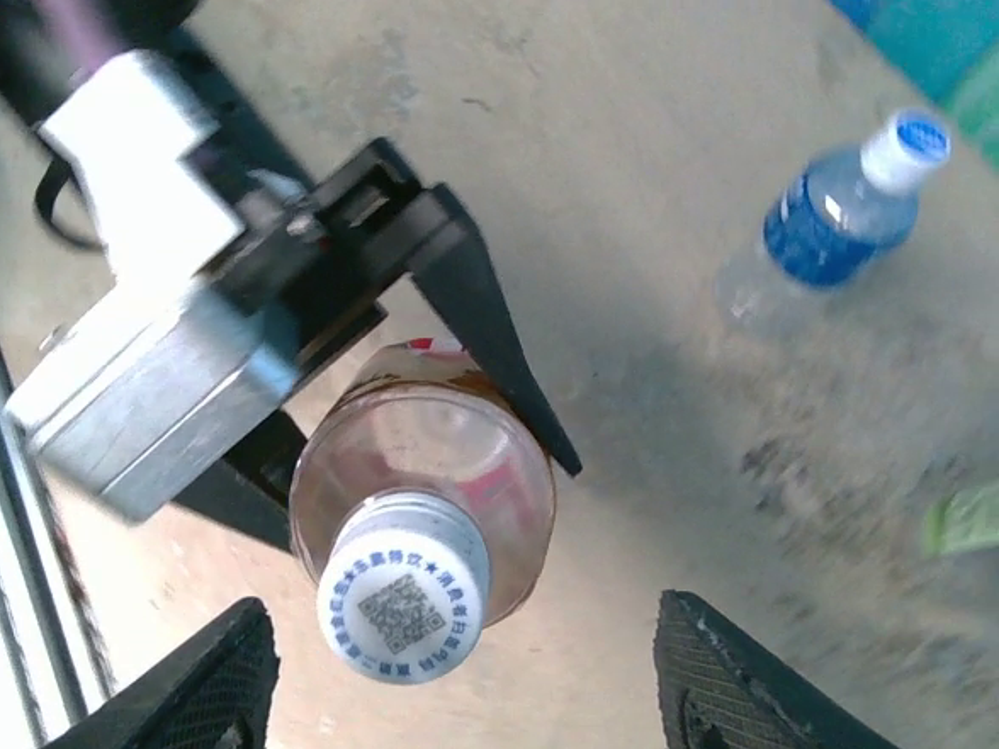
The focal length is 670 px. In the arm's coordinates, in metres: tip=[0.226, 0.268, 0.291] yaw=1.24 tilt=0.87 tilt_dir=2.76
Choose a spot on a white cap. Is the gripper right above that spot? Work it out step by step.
White cap: at (403, 585)
Going straight down, the gripper lands at: (459, 636)
Gap right in the image ≈ -0.009 m
Gap up in the image ≈ 0.008 m
Image right, in the arm's axes = (cos(yaw), sin(yaw)) = (cos(1.24), sin(1.24)) = (0.325, 0.946)
Image up, in the arm's axes = (-sin(yaw), cos(yaw)) = (-0.946, 0.325)
Move = gap right × image right + gap up × image up = -0.009 × (0.325, 0.946) + 0.008 × (-0.946, 0.325) = (-0.010, -0.006) m
New position = tip + move = (0.226, 0.268) + (-0.010, -0.006) = (0.216, 0.262) m
Distance to move = √((-0.010)² + (-0.006)²) = 0.012 m
Lined up (within 0.02 m)? 0.012 < 0.02, so yes
